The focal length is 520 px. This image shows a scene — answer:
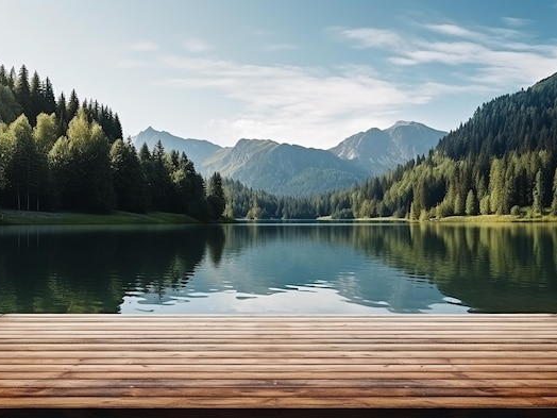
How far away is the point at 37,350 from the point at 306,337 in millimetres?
4300

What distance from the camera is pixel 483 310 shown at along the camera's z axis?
83.8 feet

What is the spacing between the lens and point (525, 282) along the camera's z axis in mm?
34239

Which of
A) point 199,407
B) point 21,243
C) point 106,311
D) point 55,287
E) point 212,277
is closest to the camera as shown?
point 199,407

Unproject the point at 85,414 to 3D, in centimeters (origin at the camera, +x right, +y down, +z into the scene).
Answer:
(-215, 229, 579)

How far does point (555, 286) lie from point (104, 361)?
1244 inches

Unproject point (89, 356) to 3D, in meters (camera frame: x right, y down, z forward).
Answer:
(-2.81, 2.20, 7.73)

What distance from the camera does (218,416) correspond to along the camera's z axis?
19.1ft

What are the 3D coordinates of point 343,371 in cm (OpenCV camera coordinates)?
(88, 220, 711)

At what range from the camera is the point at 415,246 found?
2682 inches

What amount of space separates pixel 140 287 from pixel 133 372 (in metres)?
24.6

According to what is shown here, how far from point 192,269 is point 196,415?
34.6m

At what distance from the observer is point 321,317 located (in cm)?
1055

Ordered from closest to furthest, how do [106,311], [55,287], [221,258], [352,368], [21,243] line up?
[352,368]
[106,311]
[55,287]
[221,258]
[21,243]

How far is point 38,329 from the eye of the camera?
30.7ft

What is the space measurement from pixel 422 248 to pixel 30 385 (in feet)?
200

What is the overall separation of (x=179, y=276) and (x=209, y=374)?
1175 inches

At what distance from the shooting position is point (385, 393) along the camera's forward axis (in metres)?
6.31

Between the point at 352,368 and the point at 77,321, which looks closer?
the point at 352,368

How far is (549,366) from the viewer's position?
7.38 m

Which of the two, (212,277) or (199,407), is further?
(212,277)

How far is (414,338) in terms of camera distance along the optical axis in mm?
8876

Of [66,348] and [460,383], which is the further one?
[66,348]
